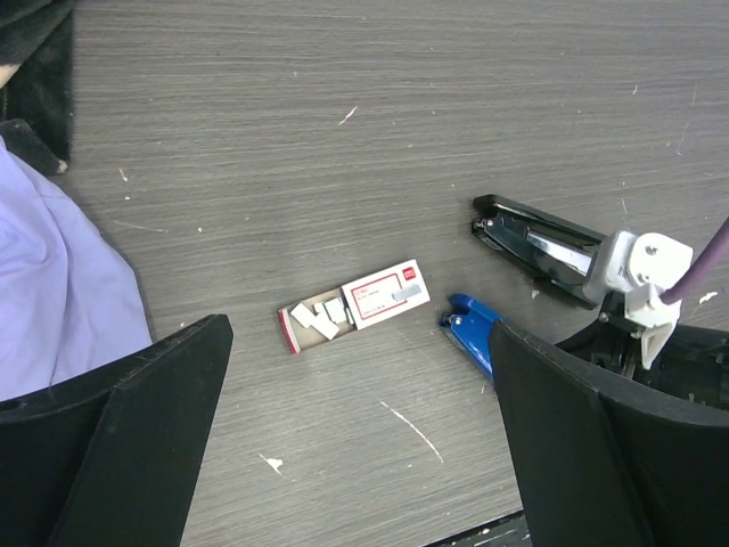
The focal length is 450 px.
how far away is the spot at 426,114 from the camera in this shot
About 0.413 m.
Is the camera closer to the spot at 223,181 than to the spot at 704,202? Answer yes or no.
Yes.
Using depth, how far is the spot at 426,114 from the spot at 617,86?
About 0.244 m.
